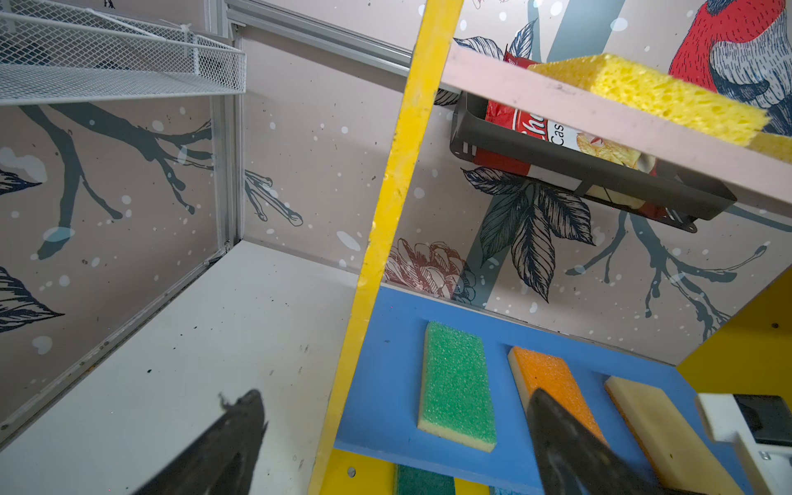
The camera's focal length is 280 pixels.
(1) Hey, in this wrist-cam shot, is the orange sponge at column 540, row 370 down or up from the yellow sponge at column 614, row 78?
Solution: Down.
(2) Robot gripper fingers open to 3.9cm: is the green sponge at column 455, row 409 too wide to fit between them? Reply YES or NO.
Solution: YES.
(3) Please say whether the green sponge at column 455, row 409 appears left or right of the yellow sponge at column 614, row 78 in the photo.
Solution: Left.
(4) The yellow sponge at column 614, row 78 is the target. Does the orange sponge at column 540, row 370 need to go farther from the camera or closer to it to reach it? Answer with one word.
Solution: Closer.
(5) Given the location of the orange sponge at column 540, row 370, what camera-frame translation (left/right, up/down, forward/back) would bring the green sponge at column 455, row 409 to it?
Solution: 11.4cm right, 0.6cm up and 6.6cm forward.
